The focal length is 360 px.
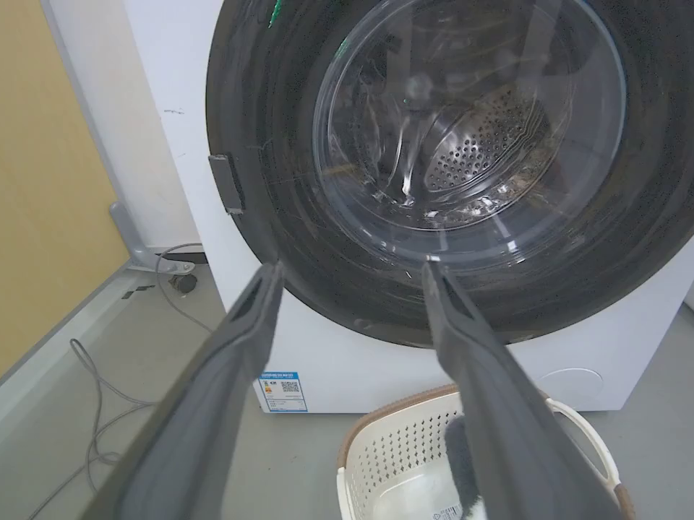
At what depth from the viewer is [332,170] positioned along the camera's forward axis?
0.391m

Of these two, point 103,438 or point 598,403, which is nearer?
point 598,403

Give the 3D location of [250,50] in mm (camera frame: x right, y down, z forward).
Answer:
(-82, -177, 292)

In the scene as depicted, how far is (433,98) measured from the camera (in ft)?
1.167

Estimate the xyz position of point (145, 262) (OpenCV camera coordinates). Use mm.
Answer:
(-594, 8, 1048)

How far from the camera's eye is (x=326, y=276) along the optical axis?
1.354 feet

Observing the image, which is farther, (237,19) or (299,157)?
(299,157)

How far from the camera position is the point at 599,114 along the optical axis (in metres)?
0.327

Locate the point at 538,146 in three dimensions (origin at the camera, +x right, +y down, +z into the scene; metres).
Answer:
(0.211, -0.125, 0.375)

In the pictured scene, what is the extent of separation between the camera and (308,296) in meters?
0.420

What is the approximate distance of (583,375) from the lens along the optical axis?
506 millimetres

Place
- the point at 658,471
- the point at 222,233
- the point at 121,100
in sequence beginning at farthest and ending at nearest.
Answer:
1. the point at 121,100
2. the point at 658,471
3. the point at 222,233

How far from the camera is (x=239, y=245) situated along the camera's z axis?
0.426 meters

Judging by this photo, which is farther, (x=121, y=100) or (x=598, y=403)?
(x=121, y=100)

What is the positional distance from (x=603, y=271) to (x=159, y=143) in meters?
0.981

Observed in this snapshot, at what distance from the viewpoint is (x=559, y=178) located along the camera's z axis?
381mm

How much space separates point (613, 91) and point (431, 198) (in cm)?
20.5

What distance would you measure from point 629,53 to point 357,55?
240mm

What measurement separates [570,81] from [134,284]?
46.00 inches

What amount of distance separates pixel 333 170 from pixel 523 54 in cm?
22.1

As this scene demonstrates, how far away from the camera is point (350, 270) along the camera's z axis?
1.370 ft

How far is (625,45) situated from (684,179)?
0.448ft

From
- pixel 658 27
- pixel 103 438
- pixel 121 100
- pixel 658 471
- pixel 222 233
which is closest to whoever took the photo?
pixel 658 27
